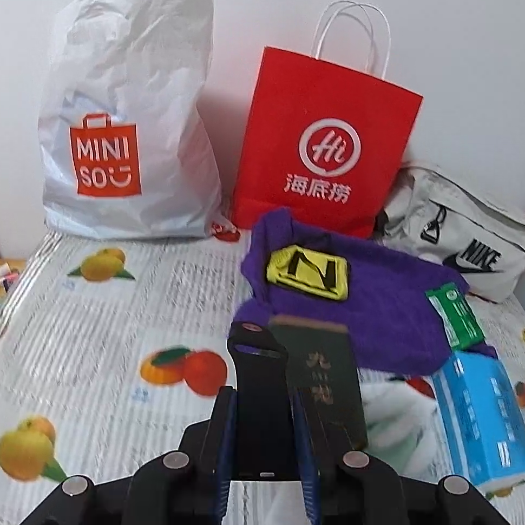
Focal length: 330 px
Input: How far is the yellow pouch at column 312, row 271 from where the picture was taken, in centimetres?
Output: 42.8 centimetres
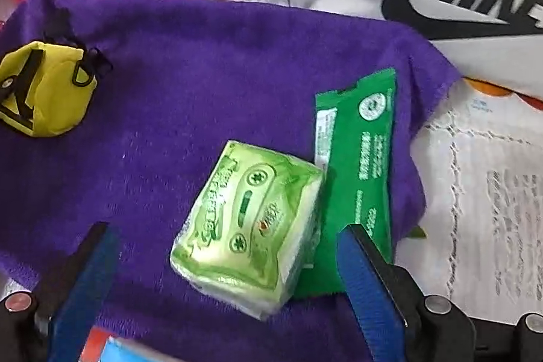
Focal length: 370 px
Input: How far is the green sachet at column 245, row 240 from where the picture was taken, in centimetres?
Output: 16.1 centimetres
